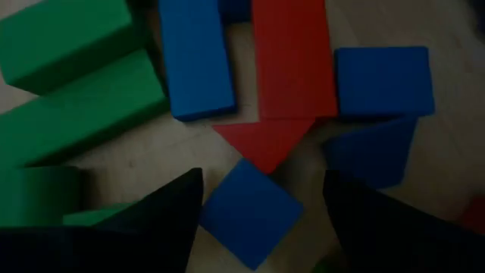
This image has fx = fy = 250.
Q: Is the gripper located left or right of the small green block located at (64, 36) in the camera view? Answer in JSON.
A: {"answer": "right"}
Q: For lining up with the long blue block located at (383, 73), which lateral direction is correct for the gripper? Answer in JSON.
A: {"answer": "right"}
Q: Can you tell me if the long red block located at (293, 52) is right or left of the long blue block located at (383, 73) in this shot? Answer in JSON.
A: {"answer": "left"}
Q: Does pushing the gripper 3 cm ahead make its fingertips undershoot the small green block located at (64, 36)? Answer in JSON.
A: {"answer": false}
